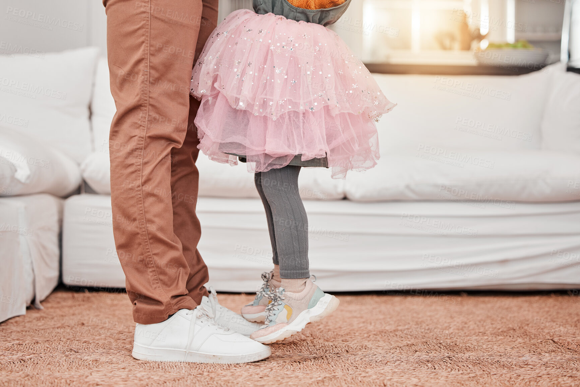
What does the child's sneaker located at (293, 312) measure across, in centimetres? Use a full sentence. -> The real width of the child's sneaker located at (293, 312) is roughly 9.6 centimetres.
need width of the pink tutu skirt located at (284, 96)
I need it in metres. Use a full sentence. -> Measured across, the pink tutu skirt located at (284, 96) comes to 0.392 metres.
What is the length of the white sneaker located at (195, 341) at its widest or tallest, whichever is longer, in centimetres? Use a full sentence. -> Lengthwise, the white sneaker located at (195, 341) comes in at around 27.5 centimetres.
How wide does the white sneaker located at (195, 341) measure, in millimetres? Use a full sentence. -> Measured across, the white sneaker located at (195, 341) comes to 116 millimetres.
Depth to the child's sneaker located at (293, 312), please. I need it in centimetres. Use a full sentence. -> In camera coordinates, the child's sneaker located at (293, 312) has a depth of 125.1 centimetres.
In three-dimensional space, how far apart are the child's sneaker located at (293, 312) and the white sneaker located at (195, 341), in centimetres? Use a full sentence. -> The segment joining the child's sneaker located at (293, 312) and the white sneaker located at (195, 341) has a length of 20.8 centimetres.
